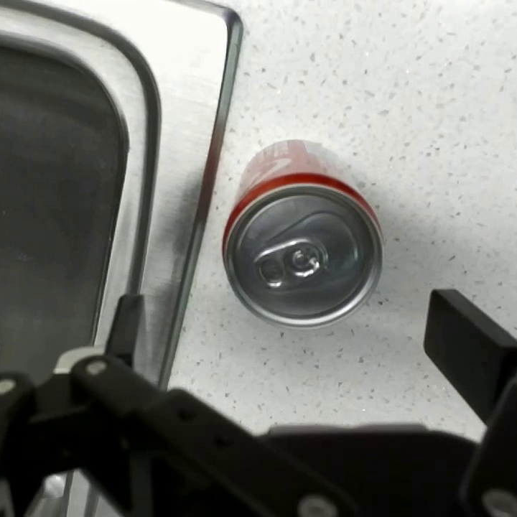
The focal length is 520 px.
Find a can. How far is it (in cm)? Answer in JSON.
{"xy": [301, 248], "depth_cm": 18.0}
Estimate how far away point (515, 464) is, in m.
0.077
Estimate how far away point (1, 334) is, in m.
0.493
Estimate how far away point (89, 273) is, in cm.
45.4
